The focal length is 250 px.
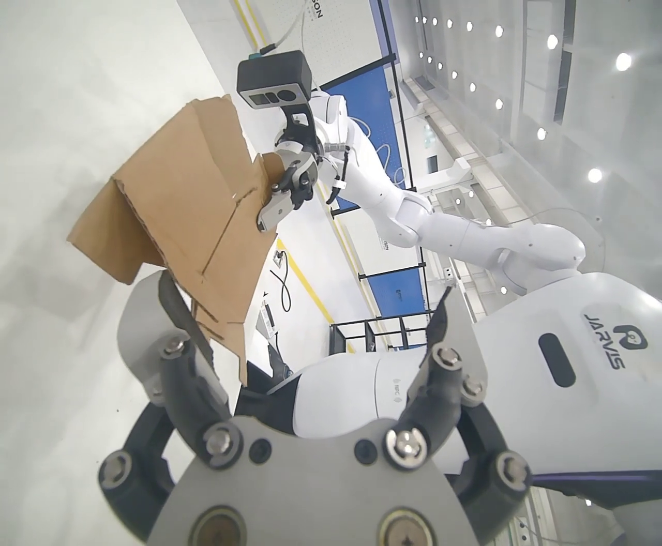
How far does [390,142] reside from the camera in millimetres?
2829

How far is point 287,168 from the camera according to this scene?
277mm

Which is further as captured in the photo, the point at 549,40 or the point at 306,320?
the point at 549,40

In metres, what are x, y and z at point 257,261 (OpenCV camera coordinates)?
(-0.061, -0.017, 0.258)

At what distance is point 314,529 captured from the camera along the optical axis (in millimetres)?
46

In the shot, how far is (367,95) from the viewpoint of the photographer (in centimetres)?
250.6

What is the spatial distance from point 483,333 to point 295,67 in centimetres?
43.4

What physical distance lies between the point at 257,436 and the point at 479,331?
0.443 m

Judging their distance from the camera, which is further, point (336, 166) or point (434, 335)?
point (336, 166)

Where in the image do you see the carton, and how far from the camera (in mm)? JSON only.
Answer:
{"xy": [191, 197], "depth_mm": 162}

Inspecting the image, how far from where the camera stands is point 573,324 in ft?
0.932

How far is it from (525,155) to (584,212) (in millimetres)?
1513

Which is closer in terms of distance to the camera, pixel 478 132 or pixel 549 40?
pixel 549 40

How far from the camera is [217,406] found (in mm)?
68

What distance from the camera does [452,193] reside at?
5494 millimetres

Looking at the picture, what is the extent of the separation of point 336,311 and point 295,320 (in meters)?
1.056

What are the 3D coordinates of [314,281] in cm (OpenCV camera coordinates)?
(-1.8, 3.7, 251.1)

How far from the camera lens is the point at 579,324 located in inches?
10.95
